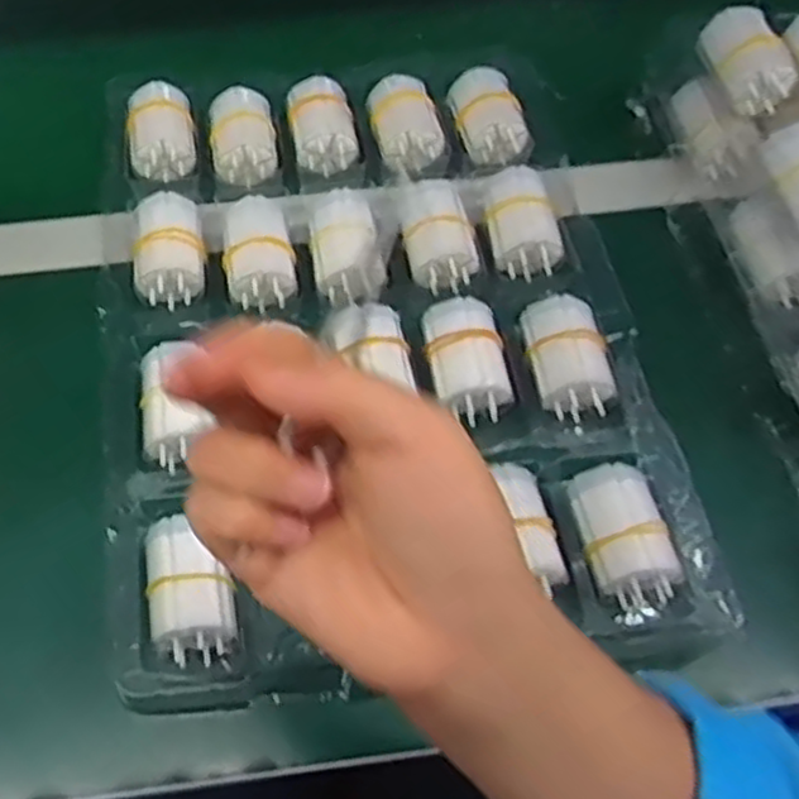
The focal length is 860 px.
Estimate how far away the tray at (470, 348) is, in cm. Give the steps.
Edges: (345, 71), (345, 697)
Actual size ≈ 35.0 cm
Apparent size = 697 - 71 = 626 px
Depth = focal length · actual size / apparent size = 860 · 35.0 / 626 = 48.1 cm
